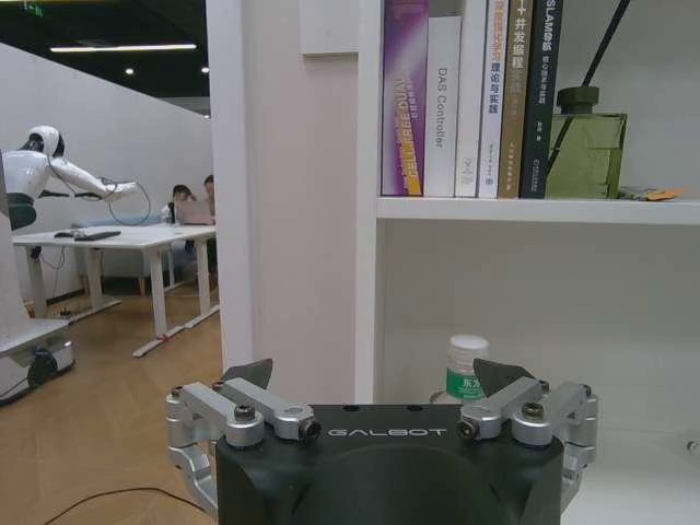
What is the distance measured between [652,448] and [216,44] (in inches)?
33.07

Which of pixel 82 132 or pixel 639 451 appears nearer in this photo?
pixel 639 451

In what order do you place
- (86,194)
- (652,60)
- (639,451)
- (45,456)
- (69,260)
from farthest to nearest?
(69,260) → (86,194) → (45,456) → (639,451) → (652,60)

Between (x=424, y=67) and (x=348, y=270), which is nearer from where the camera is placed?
(x=424, y=67)

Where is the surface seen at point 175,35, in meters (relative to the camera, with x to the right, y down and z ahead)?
(-2.301, -3.046, 5.574)

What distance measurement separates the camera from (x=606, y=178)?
0.460m

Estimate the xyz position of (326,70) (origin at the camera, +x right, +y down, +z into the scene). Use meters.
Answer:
(-0.036, -0.280, 0.606)

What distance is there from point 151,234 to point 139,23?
3.876 metres

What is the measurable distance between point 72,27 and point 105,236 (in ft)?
13.869

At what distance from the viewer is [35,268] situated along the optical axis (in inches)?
119.62

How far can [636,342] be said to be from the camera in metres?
0.615

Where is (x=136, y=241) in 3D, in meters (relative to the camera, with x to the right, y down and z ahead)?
(-1.471, -0.188, 2.924)

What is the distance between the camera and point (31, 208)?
2.294 m

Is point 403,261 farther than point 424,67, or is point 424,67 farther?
point 403,261

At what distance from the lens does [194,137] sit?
18.628 feet

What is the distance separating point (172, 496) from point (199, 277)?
2.130 m

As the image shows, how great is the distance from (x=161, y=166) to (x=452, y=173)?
17.343 feet

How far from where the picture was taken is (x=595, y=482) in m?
0.528

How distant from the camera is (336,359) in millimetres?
687

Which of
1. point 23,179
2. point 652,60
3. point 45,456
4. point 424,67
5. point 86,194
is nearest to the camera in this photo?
point 424,67

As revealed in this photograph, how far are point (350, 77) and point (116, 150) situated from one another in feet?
14.992

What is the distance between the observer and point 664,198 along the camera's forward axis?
0.384 m

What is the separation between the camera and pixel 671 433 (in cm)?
62.5
